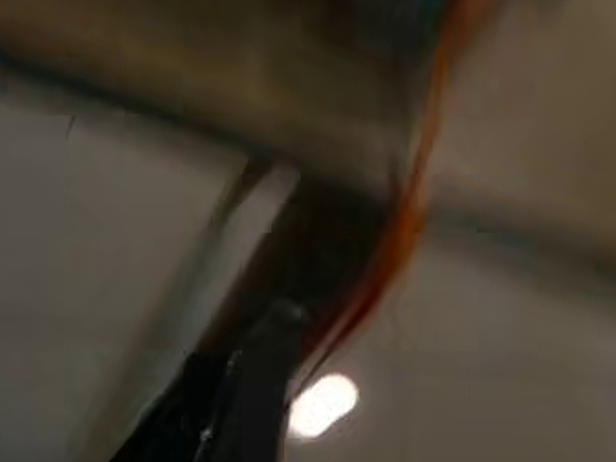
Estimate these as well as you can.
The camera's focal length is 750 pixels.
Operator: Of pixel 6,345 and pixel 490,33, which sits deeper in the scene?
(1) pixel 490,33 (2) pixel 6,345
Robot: (2)
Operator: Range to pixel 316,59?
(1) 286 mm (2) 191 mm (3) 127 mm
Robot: (2)
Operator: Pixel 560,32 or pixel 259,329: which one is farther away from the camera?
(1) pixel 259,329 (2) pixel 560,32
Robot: (2)
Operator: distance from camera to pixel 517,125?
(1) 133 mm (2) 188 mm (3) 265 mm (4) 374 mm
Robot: (2)
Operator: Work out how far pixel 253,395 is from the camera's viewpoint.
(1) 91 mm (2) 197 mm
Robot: (1)
